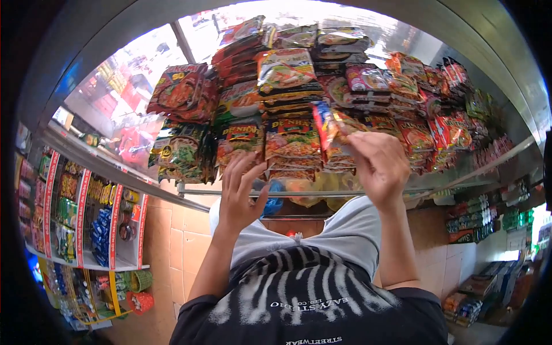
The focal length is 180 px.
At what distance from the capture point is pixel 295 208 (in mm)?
1340

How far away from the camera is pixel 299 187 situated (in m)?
0.933

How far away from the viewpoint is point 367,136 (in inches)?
9.83

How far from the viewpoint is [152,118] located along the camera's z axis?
1.577 metres

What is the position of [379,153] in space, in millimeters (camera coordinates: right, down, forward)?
(130, -24, 223)

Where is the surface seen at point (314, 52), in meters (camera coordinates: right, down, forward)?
(0.072, -0.310, 0.382)

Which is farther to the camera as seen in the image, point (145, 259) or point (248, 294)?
point (145, 259)

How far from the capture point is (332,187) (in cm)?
97.4

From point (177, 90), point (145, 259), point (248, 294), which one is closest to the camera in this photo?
point (248, 294)

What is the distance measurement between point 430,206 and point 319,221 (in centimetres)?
100.3

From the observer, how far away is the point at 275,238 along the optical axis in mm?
528

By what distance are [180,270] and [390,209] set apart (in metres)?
1.387

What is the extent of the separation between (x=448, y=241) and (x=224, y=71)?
1.968 meters

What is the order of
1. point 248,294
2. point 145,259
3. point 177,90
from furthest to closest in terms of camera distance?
1. point 145,259
2. point 177,90
3. point 248,294

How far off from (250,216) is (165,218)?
1158 millimetres

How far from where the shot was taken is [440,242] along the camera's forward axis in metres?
1.004

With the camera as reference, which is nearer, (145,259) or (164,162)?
(164,162)

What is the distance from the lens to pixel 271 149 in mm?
385

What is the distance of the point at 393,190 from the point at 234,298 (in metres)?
0.333

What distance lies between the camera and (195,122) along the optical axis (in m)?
0.394

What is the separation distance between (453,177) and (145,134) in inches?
90.80

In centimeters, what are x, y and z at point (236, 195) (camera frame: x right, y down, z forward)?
(-9.7, 4.7, 32.6)

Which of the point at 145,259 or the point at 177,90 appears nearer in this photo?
the point at 177,90
